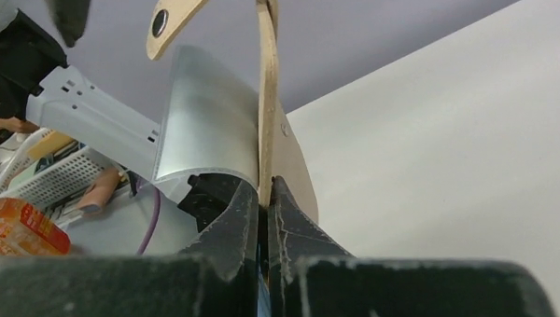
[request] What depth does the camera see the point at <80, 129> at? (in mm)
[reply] Approx. 428 millimetres.
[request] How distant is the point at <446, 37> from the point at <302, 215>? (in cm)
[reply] Approx. 69.9 centimetres.
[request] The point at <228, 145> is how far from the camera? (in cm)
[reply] Approx. 13.3 centimetres.
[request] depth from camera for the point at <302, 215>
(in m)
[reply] Approx. 0.104 metres.
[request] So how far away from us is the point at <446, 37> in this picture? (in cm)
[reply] Approx. 70.1 centimetres.
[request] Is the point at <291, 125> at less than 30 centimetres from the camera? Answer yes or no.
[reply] No.
